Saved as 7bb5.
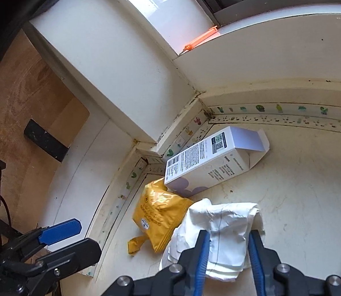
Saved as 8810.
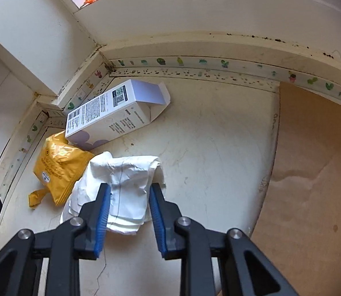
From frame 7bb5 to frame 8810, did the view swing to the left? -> No
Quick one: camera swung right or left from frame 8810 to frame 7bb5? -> Left
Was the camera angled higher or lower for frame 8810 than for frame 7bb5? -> Lower
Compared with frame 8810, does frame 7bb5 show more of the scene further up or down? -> Up
